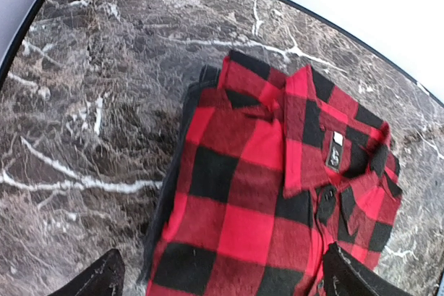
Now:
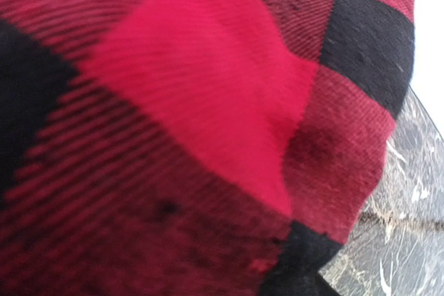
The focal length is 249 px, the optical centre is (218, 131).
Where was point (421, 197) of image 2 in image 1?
[367, 91]
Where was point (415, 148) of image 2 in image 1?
[353, 64]
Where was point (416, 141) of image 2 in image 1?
[352, 61]
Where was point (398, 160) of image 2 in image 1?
[340, 71]
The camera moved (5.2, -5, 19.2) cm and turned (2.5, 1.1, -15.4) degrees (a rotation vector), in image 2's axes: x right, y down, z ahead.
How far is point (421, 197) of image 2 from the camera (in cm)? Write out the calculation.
In image 1: (367, 91)
Lens distortion: too large to triangulate
Depth by eye ≈ 18.6 cm
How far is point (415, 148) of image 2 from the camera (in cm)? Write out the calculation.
In image 1: (353, 64)
Lens distortion: too large to triangulate
Depth by eye ≈ 18.8 cm
